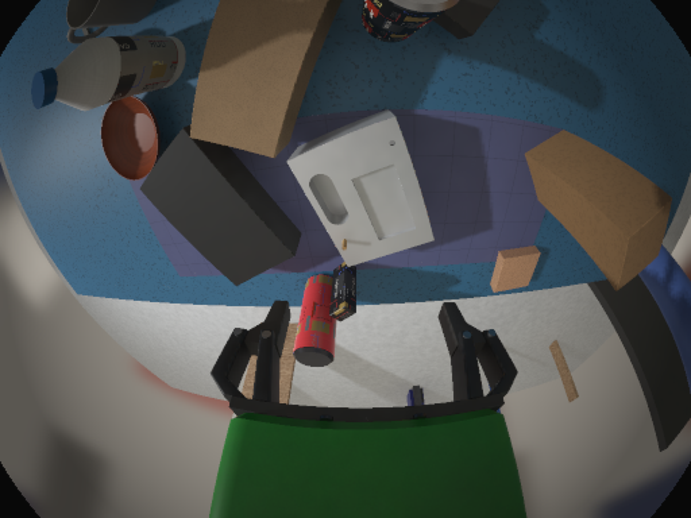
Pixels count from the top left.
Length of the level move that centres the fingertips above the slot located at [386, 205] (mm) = 25
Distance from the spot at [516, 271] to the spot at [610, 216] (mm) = 232
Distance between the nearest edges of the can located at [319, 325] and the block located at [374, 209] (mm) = 71
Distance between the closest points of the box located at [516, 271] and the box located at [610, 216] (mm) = 85
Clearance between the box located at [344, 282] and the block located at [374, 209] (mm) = 34
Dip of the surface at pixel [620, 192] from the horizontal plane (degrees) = 90
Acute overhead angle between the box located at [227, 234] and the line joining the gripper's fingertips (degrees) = 58
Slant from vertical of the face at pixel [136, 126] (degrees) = 90
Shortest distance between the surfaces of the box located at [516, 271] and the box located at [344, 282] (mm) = 226
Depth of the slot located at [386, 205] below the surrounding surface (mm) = 4
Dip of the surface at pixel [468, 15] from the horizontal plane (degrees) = 0
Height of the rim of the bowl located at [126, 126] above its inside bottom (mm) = 30
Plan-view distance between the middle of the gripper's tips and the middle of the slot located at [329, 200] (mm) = 32
